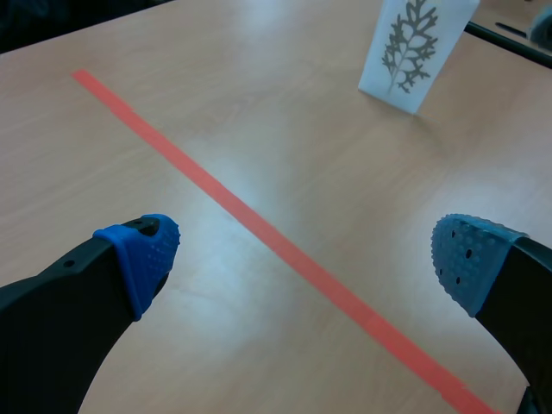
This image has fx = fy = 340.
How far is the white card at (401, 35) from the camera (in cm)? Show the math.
Physical size ≈ 9.3 cm
Opposite edges: (377, 23), (447, 59)
Size in pixels = sqrt((447 - 377)^2 + (59 - 23)^2) = 79 px
Depth = focal length * physical size / size in pixels = 340 * 9.3 / 79 = 40.0 cm
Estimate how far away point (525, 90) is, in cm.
51.3
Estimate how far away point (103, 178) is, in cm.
34.1
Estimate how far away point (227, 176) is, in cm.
35.7
